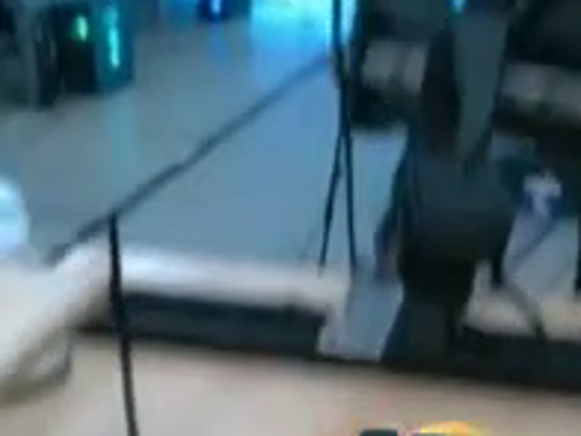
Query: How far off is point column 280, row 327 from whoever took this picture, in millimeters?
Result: About 784 millimeters
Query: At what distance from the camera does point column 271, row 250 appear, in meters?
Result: About 3.136 meters
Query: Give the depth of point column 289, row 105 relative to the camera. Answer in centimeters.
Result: About 489.8 centimeters
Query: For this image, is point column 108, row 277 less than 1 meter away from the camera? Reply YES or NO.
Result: YES
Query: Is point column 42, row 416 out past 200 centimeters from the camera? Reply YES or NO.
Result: NO
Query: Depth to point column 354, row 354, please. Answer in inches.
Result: About 28.8 inches
